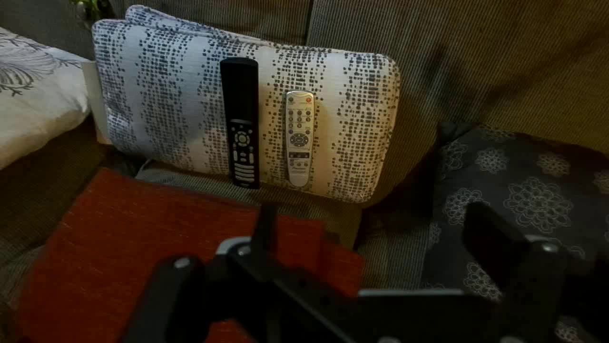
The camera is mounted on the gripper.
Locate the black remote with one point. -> (241, 128)
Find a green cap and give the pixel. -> not visible
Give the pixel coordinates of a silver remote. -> (299, 138)
